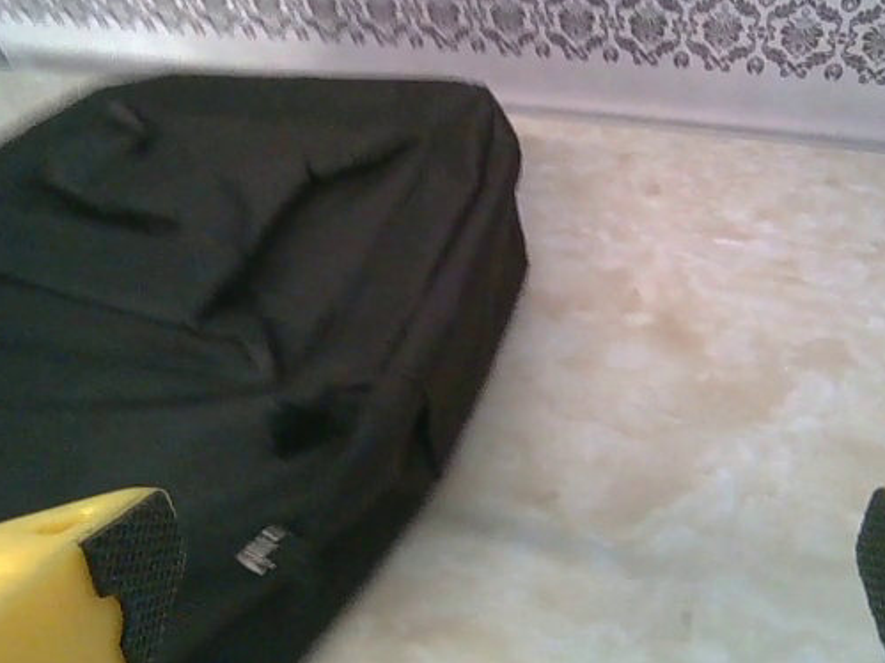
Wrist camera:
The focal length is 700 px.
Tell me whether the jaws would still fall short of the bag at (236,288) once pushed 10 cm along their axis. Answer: yes
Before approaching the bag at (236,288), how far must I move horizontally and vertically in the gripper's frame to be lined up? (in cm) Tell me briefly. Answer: Shift 12.3 cm left and 7.1 cm down.
